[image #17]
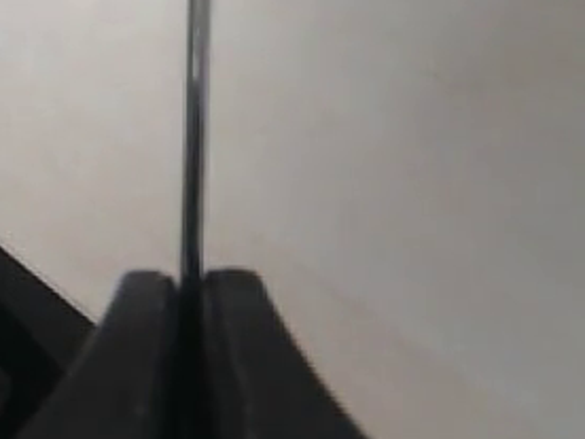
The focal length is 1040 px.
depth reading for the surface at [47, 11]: 274 millimeters
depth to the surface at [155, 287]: 111 millimeters
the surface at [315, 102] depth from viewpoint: 242 millimeters
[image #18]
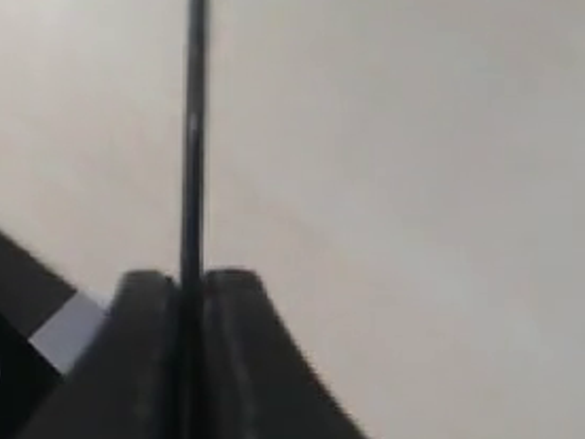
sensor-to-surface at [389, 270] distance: 217 millimeters
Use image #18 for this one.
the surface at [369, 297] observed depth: 219 millimeters
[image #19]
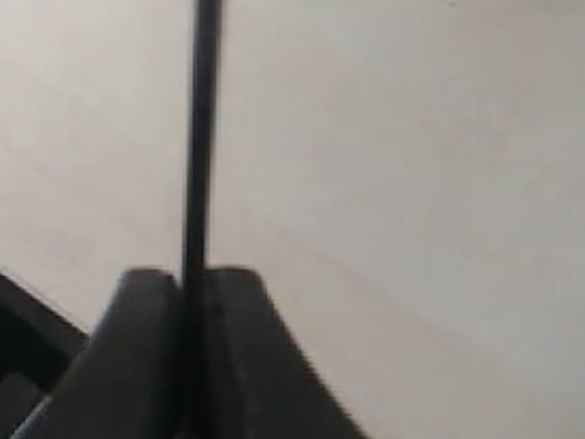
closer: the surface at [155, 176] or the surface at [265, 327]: the surface at [265, 327]
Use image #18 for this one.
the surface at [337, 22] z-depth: 216 millimeters
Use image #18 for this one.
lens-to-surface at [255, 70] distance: 223 millimeters
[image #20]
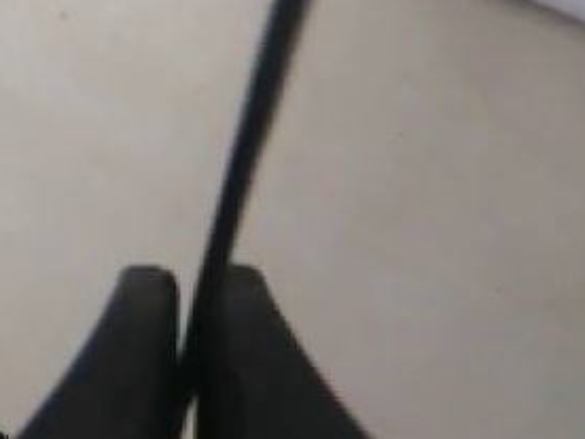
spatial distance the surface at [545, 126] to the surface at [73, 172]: 103 millimeters
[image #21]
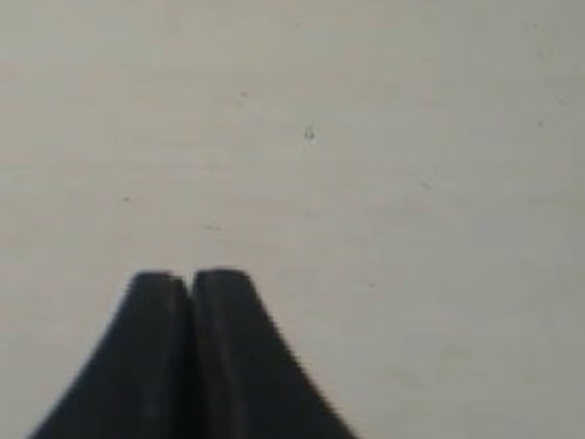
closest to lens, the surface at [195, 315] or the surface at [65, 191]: the surface at [195, 315]
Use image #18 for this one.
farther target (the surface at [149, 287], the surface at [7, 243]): the surface at [7, 243]
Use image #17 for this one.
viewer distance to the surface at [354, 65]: 237 millimeters
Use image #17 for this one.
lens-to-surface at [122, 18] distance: 265 millimeters
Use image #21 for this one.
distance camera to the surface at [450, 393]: 333 millimeters
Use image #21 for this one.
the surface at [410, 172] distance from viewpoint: 406 millimeters
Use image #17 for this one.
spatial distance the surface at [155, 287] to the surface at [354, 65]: 136 millimeters
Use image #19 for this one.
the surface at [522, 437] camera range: 192 millimeters
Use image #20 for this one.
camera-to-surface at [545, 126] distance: 195 millimeters
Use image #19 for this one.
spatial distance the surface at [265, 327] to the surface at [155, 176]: 113 millimeters
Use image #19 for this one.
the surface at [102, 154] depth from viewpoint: 215 millimeters
